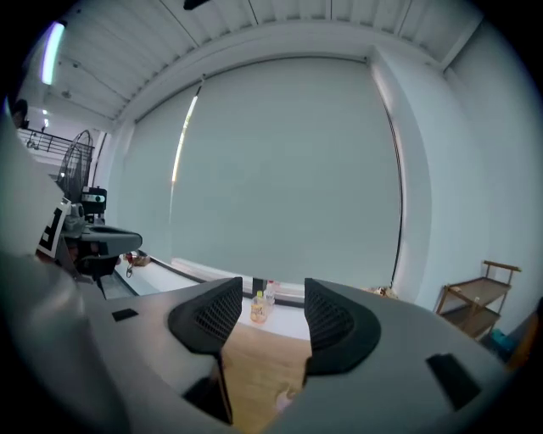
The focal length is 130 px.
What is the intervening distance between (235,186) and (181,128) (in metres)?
0.98

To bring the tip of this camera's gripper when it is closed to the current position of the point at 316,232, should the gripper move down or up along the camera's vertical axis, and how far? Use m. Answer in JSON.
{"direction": "down", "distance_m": 0.051}

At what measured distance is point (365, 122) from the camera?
26.12 inches

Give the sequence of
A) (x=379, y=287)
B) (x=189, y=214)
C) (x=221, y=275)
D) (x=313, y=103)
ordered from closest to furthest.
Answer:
(x=379, y=287), (x=313, y=103), (x=189, y=214), (x=221, y=275)

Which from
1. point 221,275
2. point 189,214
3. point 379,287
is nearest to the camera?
point 379,287

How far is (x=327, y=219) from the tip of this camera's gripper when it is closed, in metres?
0.69

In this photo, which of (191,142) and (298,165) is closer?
(298,165)

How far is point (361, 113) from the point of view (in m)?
0.67

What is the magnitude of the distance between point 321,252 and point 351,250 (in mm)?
187

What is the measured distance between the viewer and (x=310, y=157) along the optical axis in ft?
2.43

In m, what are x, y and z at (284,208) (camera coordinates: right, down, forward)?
(0.068, -0.041, 0.766)

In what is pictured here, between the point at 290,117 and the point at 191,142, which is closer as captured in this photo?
the point at 290,117

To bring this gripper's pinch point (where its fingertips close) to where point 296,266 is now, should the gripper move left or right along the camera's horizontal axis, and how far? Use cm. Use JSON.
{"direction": "right", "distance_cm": 14.6}

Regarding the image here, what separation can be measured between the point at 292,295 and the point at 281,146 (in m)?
1.07

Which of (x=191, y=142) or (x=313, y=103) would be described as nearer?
(x=313, y=103)

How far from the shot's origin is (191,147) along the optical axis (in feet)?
3.09

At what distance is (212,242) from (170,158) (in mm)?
976

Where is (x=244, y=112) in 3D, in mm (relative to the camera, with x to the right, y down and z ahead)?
(-225, -808, 838)

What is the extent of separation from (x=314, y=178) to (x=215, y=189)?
672mm

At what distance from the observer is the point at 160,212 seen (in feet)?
3.30

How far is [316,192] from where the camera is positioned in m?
0.73

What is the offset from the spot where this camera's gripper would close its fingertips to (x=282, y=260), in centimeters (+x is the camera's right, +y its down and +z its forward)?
(6.0, 22.6, 64.8)

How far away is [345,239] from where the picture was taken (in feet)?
2.26

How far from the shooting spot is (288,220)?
0.76 meters

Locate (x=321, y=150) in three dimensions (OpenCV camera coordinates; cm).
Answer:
(30.4, -40.5, 72.6)

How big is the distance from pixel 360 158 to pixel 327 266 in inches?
27.71

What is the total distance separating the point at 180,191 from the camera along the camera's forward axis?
0.95m
